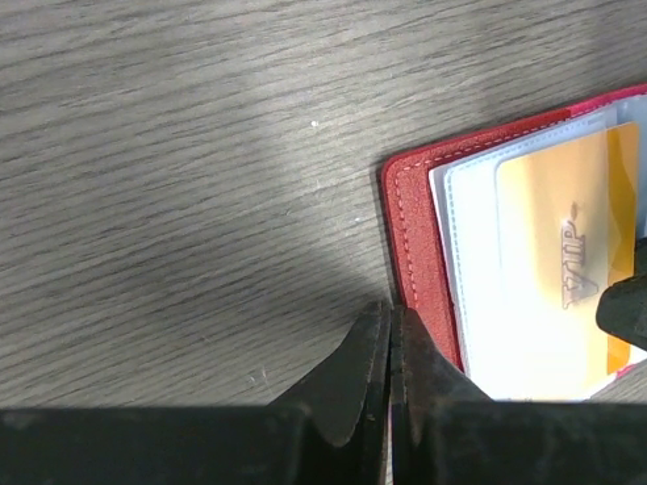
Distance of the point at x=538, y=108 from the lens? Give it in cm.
15.1 centimetres
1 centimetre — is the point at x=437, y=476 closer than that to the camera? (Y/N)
N
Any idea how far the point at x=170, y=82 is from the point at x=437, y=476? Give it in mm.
102 millimetres
